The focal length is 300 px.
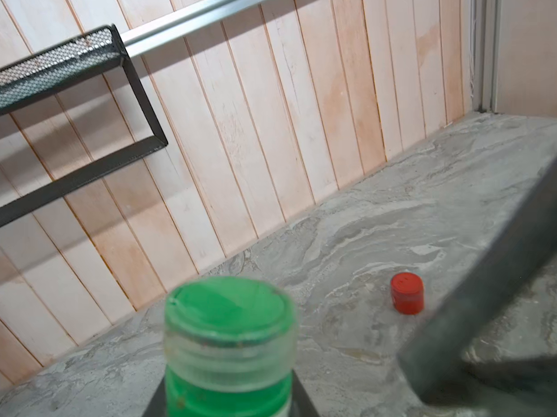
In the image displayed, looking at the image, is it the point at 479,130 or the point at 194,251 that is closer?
the point at 194,251

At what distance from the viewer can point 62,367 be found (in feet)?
1.45

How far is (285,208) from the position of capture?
619 millimetres

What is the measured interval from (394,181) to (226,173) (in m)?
0.32

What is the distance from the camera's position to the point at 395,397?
31.3 centimetres

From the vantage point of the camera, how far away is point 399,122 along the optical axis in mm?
691

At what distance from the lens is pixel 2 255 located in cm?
39.2

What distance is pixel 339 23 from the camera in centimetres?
55.8

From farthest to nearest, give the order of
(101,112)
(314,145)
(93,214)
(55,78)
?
(314,145) → (93,214) → (101,112) → (55,78)

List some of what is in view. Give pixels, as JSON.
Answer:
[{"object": "lid", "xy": [228, 303]}, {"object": "jar", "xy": [228, 405]}]

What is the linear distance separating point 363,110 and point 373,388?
47.7 cm

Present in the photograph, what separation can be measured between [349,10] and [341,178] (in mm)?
286

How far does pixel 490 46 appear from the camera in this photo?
698 millimetres

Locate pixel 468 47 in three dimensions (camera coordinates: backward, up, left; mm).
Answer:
(-711, 317, -387)

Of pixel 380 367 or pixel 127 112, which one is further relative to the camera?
pixel 127 112

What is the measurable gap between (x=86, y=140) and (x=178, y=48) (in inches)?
7.60

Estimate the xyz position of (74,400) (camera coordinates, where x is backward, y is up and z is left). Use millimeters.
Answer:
(-390, -261, 296)

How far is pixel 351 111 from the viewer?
626 millimetres
